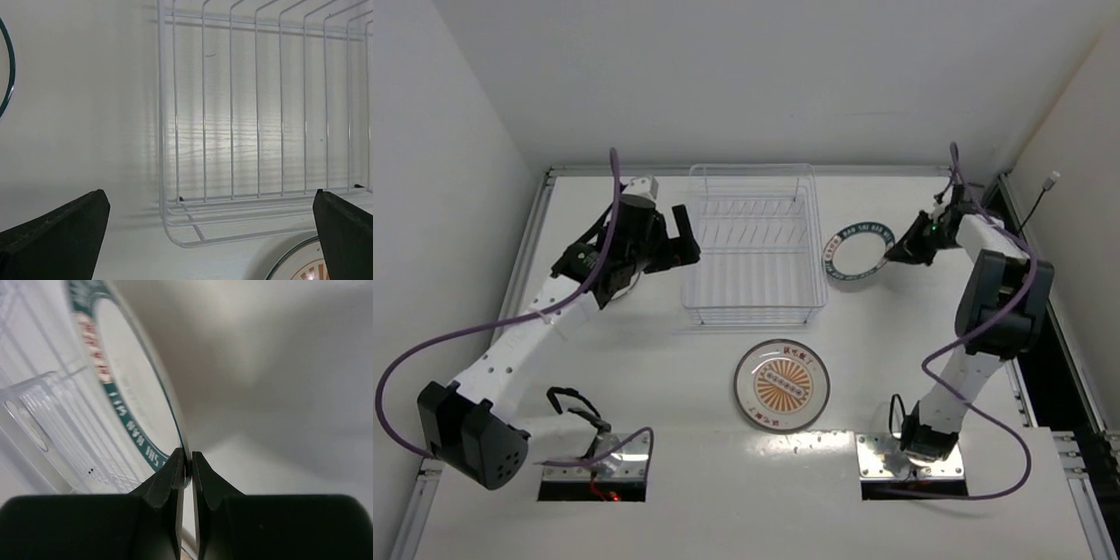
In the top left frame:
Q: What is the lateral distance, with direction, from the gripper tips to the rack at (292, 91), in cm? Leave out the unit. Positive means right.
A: +9.1
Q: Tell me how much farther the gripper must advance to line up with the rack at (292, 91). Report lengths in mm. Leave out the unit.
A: 248
